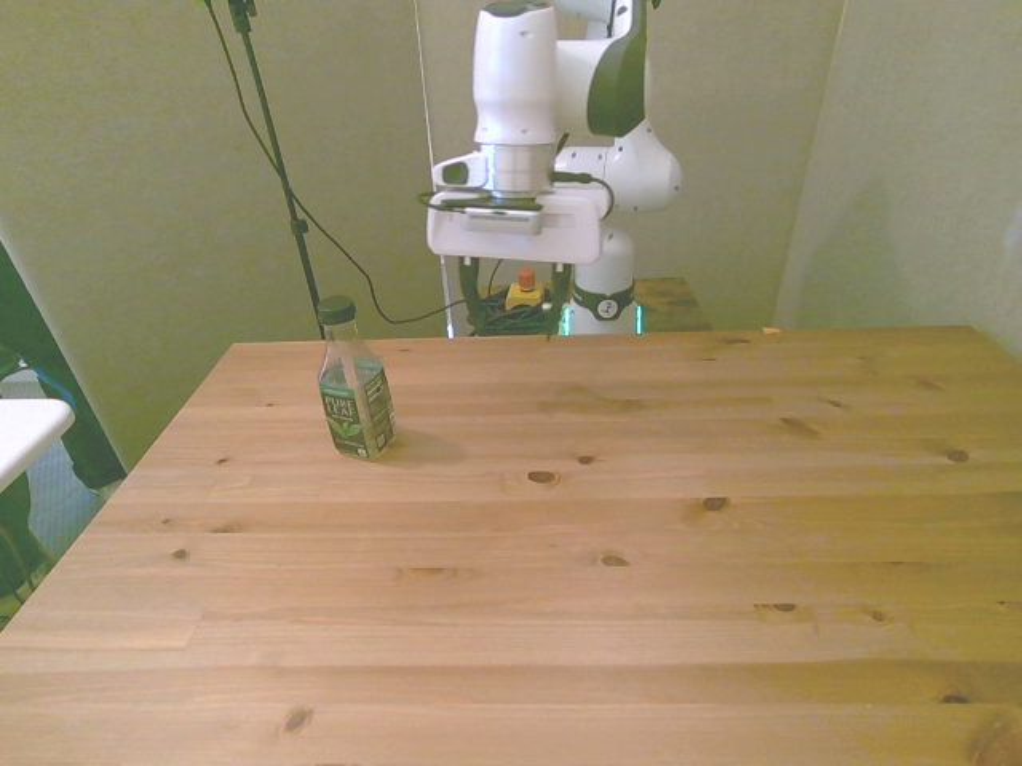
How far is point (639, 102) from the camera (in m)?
0.676
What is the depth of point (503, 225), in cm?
70.1
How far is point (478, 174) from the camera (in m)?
0.662
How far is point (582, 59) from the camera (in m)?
0.668
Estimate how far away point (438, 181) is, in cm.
68.2
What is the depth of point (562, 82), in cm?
67.4
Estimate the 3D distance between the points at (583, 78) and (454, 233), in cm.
21.3
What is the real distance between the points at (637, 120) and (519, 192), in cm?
16.2
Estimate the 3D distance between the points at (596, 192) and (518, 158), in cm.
9.3
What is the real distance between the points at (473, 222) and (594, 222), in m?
0.135
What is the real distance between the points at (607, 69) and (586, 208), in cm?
14.3
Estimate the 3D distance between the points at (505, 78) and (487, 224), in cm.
15.1
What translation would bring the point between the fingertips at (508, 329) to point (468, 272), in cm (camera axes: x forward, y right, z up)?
-3.2, -4.7, 6.5
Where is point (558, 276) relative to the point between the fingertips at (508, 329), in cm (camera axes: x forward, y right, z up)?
-5.5, 5.6, 5.5
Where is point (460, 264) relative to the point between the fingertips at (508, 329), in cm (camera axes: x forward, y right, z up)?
-3.4, -5.6, 7.4
